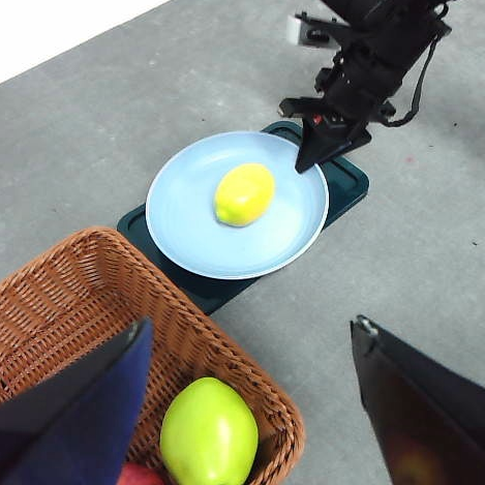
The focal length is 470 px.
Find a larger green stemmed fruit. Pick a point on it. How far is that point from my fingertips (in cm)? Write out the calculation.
Where the fingertips would meet: pixel (252, 332), depth ≈ 13.3 cm
Larger green stemmed fruit: pixel (209, 435), depth ≈ 32.5 cm
Ahead = object depth − fingertip depth = 32.5 − 13.3 = 19.2 cm
Right of the fingertips ≈ -3.0 cm
Down from the fingertips ≈ 11.0 cm
Total distance = √(ahead² + right² + down²) = √(19.2² + (-3.0)² + 11.0²) = 22.3 cm
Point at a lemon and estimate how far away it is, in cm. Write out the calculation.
Position in the image: (246, 190)
Opposite edges: (244, 163), (244, 225)
Size in pixels = 225 − 163 = 62 px
Real size ≈ 6.9 cm
Distance = focal length × real size / size in pixels = 470 × 6.9 / 62 = 52.3 cm
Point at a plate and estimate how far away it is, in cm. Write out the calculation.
Position in the image: (214, 249)
Opposite edges: (146, 205), (327, 205)
Size in pixels = 327 − 146 = 181 px
Real size ≈ 20.1 cm
Distance = focal length × real size / size in pixels = 470 × 20.1 / 181 = 52.2 cm
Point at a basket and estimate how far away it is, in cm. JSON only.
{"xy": [81, 293], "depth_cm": 48.0}
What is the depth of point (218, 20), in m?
0.791
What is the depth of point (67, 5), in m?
0.724
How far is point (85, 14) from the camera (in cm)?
75.0
